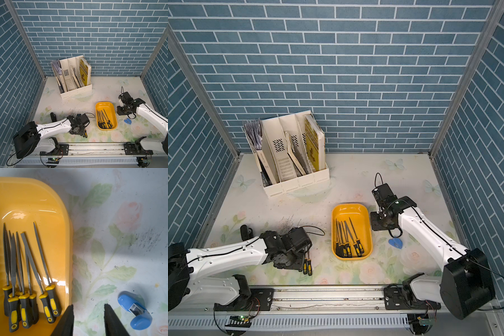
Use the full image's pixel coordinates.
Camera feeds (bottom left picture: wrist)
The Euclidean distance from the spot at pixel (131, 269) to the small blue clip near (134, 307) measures 2.6 inches.
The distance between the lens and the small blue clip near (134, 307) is 6.7 inches.
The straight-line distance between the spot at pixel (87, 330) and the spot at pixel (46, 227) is 8.6 inches.
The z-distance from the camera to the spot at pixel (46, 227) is 7.0 inches.
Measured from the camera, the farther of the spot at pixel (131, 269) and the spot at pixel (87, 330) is the spot at pixel (87, 330).
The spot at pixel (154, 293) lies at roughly 6.8 inches from the camera.
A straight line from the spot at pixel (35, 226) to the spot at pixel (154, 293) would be 9.9 inches long.
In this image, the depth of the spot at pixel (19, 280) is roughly 7.6 inches.
